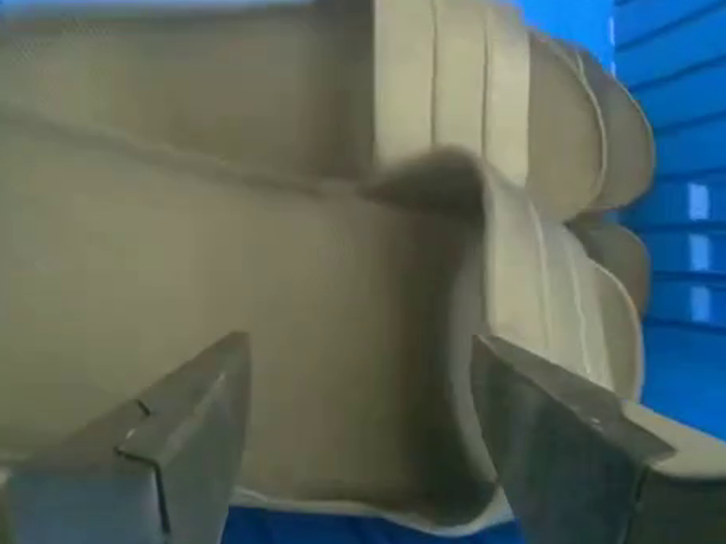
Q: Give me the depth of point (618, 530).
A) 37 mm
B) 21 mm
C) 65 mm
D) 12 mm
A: C
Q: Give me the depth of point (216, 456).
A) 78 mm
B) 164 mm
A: A
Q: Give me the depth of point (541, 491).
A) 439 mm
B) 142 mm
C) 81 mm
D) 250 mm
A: C
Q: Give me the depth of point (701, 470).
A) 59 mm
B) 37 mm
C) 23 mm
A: A
